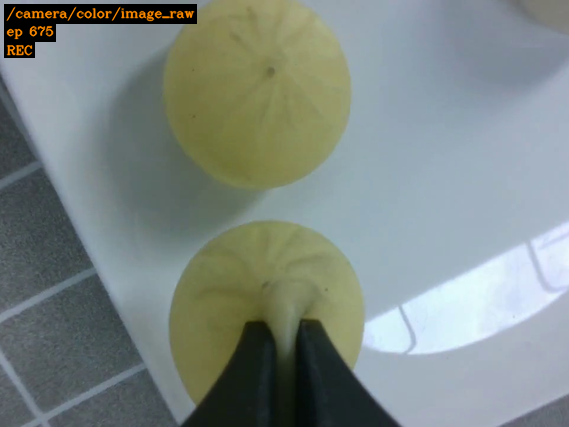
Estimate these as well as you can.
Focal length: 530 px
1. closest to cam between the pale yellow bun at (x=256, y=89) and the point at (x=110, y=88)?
pale yellow bun at (x=256, y=89)
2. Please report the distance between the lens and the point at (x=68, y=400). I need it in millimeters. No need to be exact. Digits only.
184
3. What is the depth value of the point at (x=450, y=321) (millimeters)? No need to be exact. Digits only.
198
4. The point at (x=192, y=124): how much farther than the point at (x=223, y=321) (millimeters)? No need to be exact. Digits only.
21
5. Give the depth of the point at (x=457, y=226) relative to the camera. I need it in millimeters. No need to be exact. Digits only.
195
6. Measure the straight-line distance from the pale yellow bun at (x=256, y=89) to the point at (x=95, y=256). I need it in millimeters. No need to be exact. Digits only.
74
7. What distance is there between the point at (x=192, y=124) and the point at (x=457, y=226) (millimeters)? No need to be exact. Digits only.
107
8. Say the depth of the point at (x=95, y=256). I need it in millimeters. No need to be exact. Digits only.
163
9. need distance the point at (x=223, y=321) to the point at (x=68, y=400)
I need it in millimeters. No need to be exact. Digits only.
102
